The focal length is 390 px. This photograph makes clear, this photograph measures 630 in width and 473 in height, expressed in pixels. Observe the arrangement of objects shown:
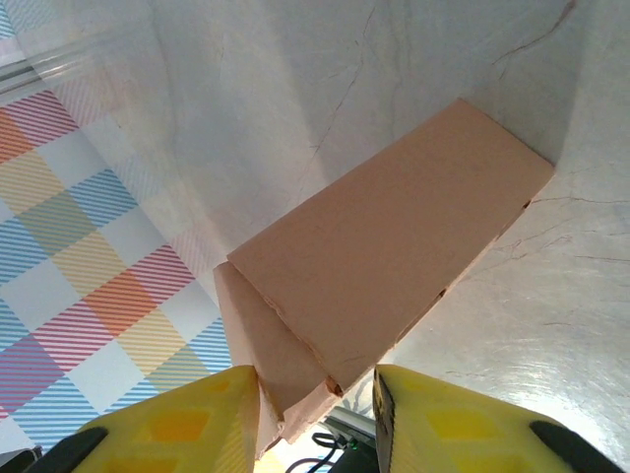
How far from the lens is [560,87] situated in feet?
0.360

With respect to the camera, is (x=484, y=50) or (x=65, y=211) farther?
(x=65, y=211)

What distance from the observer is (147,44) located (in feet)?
0.935

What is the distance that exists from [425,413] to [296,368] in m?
0.029

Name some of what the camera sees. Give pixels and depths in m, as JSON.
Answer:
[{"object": "box", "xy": [394, 247], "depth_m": 0.099}]

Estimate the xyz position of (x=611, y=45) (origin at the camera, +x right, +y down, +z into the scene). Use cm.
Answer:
(7.6, -4.8, 9.7)

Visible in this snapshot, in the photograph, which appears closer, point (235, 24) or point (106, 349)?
point (235, 24)

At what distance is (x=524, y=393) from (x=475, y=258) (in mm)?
145

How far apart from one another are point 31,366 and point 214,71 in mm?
621

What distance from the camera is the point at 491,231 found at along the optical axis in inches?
4.17

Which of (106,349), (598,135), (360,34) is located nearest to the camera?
(598,135)

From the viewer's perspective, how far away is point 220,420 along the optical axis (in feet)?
0.214

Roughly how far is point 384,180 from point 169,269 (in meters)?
0.686

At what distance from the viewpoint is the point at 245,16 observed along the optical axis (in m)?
0.189

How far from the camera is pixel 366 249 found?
0.098 metres

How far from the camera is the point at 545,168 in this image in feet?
0.400

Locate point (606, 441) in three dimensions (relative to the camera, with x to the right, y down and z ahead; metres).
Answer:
(0.139, 0.096, 0.180)

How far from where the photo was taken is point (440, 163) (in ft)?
0.383
